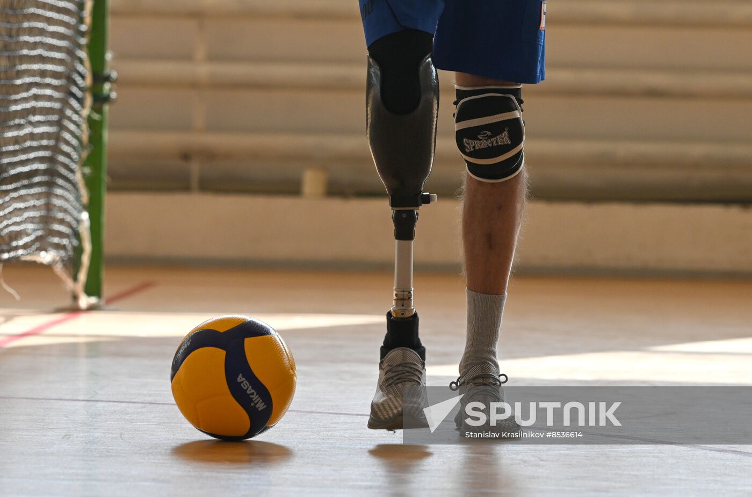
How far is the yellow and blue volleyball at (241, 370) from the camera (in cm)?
930.4
